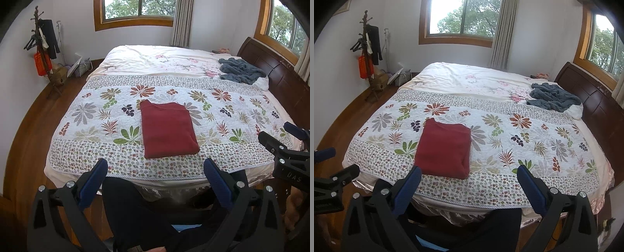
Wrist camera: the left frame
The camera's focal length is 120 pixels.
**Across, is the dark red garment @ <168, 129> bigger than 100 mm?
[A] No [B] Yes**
[B]

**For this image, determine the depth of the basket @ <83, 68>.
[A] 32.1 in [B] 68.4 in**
[B]

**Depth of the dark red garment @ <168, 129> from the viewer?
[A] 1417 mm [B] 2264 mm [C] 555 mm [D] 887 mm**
[C]

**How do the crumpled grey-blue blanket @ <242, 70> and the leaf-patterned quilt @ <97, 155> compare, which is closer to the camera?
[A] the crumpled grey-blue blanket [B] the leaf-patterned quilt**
[B]

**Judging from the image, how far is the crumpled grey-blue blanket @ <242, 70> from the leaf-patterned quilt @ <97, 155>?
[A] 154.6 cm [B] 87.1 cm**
[A]

